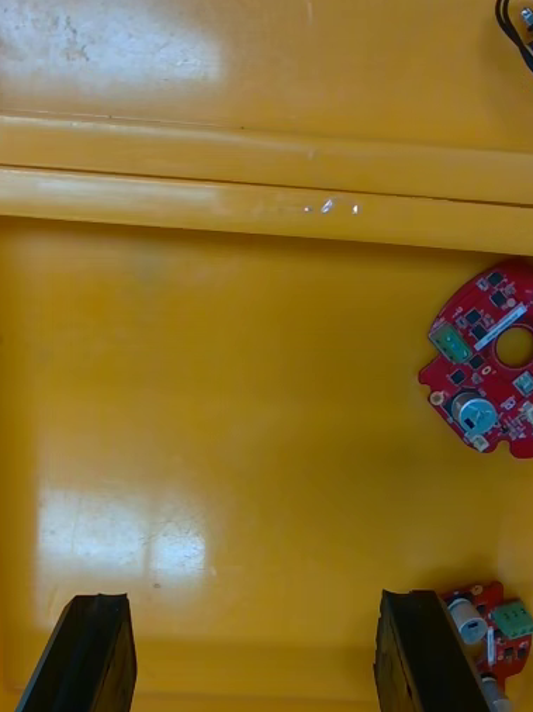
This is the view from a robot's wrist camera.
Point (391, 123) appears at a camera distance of 9 in.
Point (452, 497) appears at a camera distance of 11 in.
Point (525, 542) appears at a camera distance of 12 in.
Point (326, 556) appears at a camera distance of 12 in.
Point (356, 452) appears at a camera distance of 11 in.
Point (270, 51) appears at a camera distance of 9 in.
